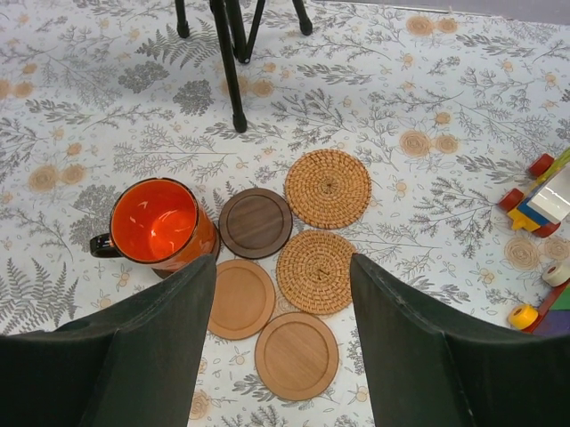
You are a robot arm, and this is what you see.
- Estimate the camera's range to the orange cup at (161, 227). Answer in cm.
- 41.0 cm.
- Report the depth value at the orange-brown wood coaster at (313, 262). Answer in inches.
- 15.9 in.
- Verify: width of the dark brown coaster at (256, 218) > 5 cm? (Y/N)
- Y.
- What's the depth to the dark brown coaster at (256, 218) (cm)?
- 42.7 cm.
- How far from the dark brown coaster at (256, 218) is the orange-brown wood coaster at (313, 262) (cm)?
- 8.8 cm.
